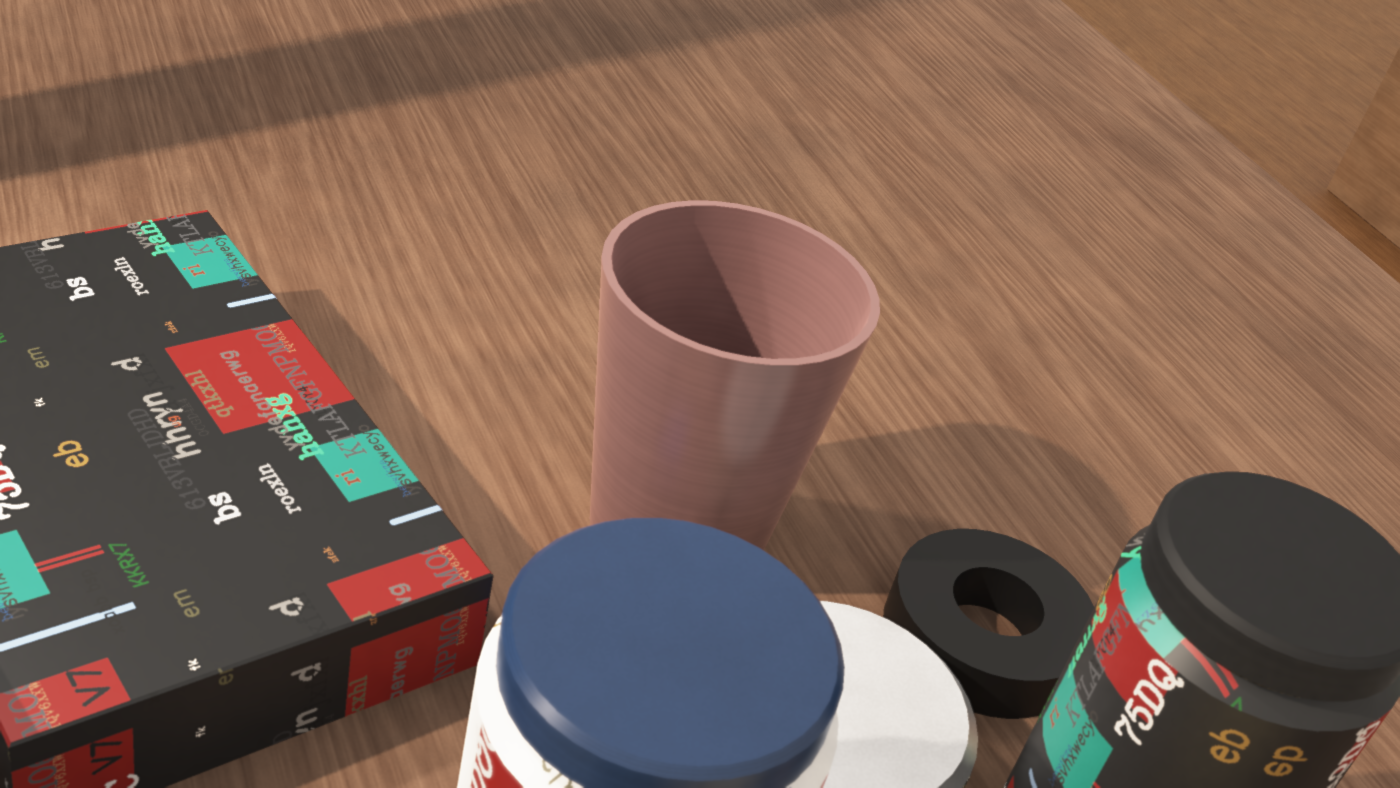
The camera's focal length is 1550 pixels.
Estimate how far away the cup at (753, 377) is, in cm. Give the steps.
Physical size ≈ 7.7 cm
Edge pixels: (597, 354), (842, 390)
Size in pixels = sqrt((842 - 597)^2 + (390 - 354)^2) = 248 px
Distance = focal length * physical size / size in pixels = 1550 * 7.7 / 248 = 48.1 cm
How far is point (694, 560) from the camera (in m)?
0.351
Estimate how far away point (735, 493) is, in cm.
49.1
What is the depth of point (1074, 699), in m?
0.401
